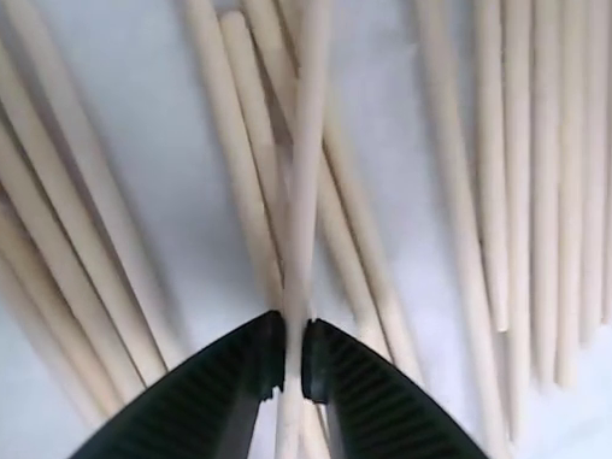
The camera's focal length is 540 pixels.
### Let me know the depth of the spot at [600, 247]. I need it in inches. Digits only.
5.7

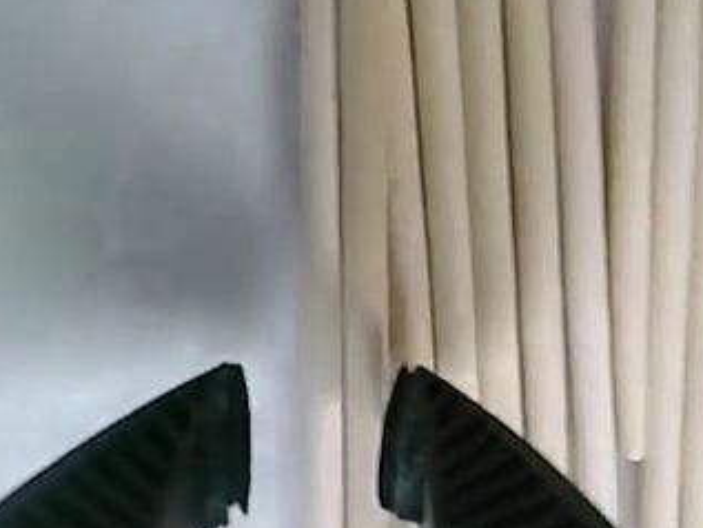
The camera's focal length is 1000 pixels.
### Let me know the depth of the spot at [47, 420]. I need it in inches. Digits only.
5.4

